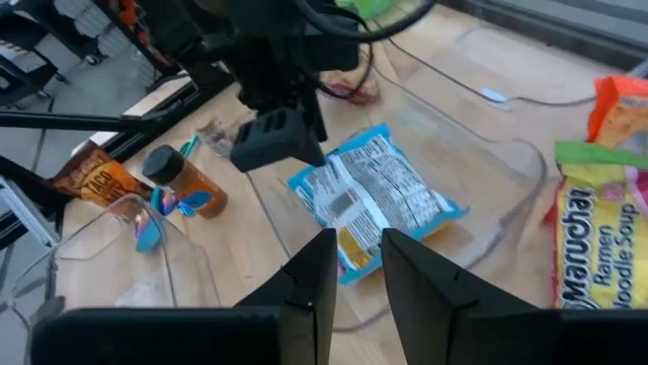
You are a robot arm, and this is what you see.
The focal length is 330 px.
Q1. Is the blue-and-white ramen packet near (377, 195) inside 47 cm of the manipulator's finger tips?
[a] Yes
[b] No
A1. a

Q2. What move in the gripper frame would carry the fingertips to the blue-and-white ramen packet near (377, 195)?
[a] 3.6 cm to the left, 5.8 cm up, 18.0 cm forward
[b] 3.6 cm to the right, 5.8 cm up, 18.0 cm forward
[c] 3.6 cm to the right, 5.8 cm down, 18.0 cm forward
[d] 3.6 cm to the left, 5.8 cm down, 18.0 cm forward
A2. c

